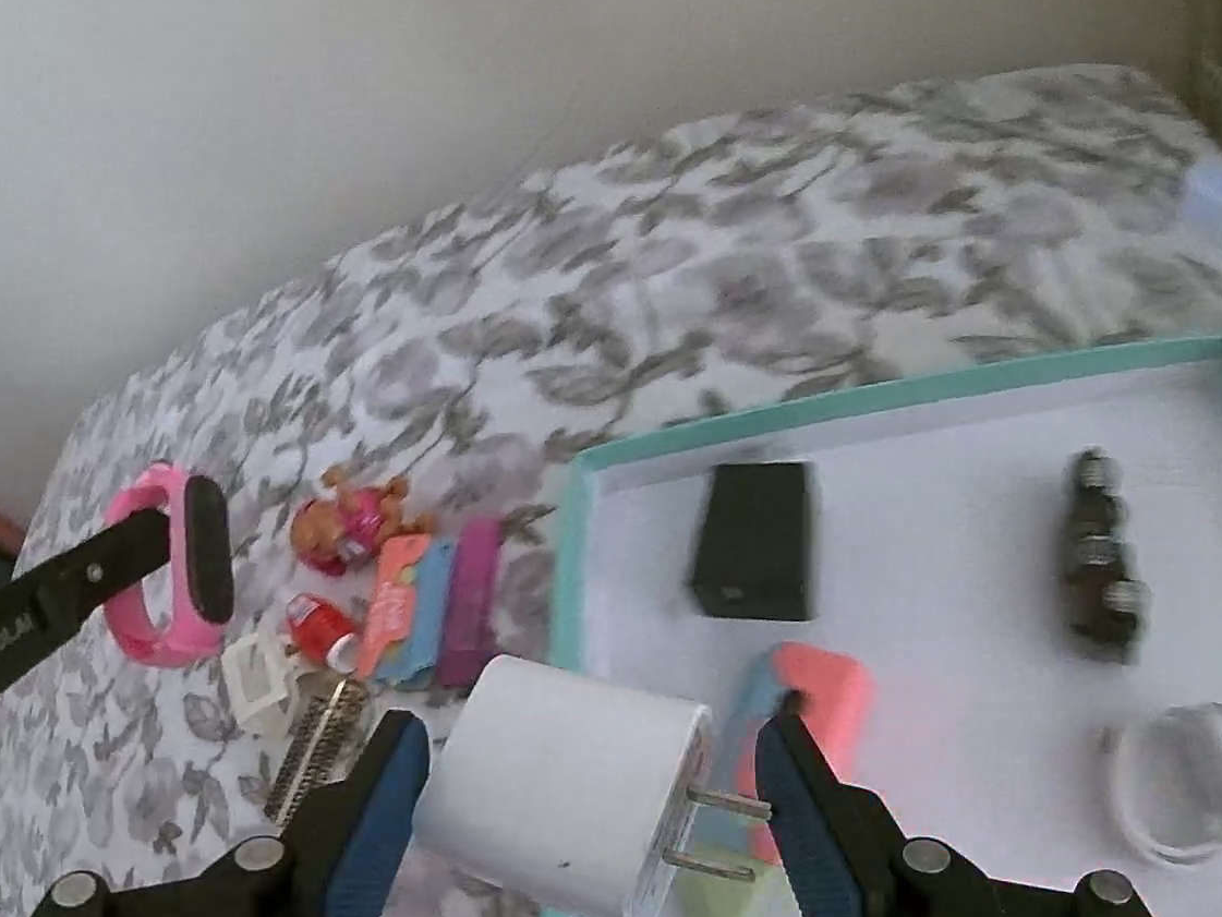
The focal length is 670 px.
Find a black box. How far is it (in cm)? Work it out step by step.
Position in the image: (759, 542)
Edge pixels: (749, 462), (749, 619)
Size in pixels = 619 - 462 = 157 px
Real size ~ 5.6 cm
Distance = focal length * real size / size in pixels = 670 * 5.6 / 157 = 23.9 cm
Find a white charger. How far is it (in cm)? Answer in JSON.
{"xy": [563, 793], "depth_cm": 10.2}
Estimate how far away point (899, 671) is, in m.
0.207
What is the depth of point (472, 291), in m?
0.410
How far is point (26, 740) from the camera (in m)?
0.465
